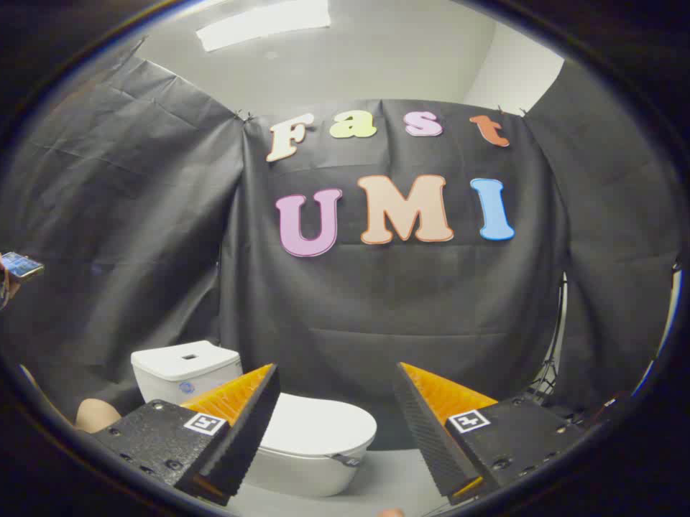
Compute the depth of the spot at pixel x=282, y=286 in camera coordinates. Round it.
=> 88 centimeters
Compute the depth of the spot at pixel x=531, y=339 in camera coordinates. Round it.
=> 62 centimeters
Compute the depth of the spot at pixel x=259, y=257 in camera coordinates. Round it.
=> 93 centimeters
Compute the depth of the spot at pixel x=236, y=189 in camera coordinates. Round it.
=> 102 centimeters
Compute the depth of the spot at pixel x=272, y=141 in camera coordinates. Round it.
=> 108 centimeters
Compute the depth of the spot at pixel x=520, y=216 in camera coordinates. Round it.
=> 73 centimeters
